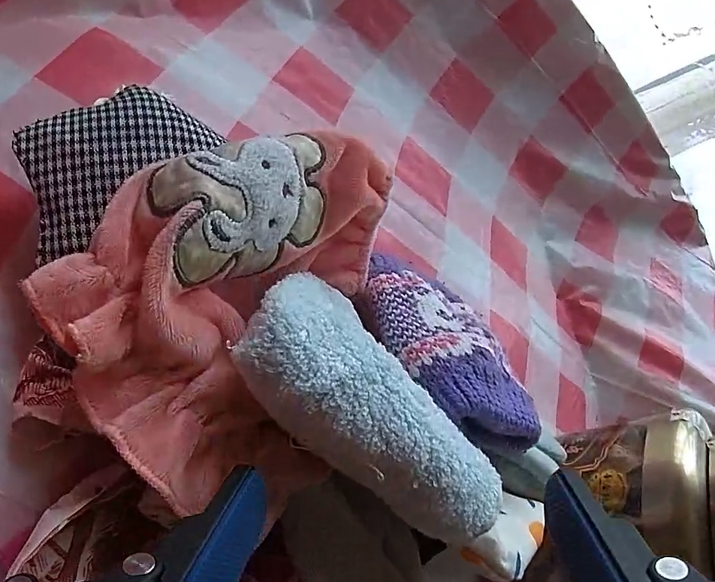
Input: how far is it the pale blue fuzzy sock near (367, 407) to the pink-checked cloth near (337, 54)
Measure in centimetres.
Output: 31.4 cm
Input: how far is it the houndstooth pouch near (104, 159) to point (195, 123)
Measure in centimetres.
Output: 4.3 cm
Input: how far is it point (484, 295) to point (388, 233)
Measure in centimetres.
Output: 9.9 cm
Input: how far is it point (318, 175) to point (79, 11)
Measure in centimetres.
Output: 19.9 cm
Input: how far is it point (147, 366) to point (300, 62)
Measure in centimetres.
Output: 27.0 cm
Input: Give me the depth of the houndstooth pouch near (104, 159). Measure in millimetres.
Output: 144 mm
